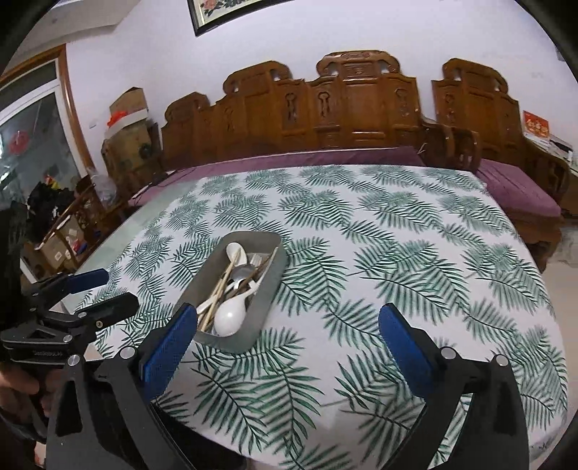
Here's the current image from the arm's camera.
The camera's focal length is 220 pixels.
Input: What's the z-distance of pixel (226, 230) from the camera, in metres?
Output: around 0.535m
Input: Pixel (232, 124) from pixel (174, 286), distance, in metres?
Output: around 1.419m
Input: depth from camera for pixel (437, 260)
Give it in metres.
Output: around 0.326m
